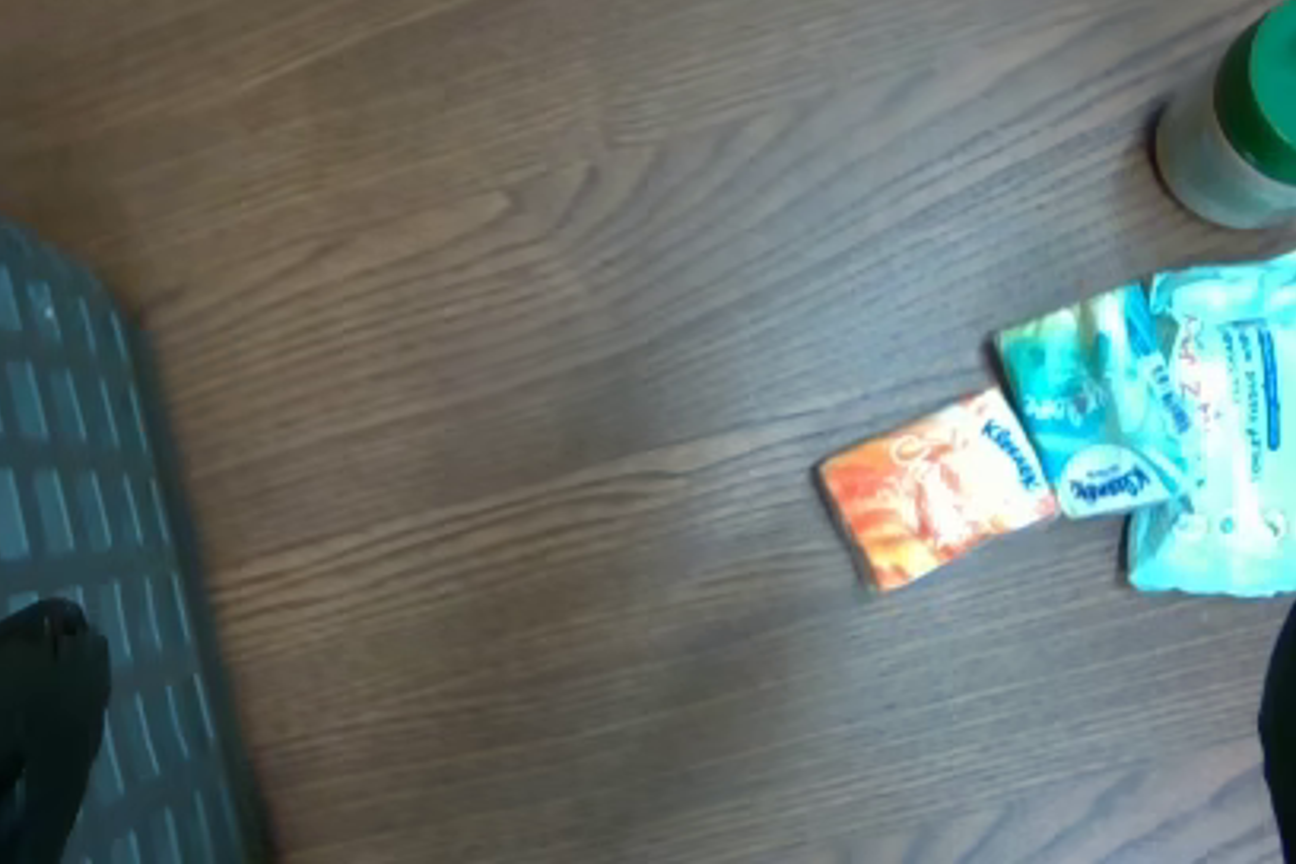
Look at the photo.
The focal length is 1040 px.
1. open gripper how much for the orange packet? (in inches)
Approx. 1.9 inches.
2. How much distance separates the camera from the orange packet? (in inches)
Approx. 14.7 inches.
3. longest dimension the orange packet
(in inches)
Approx. 2.9 inches.
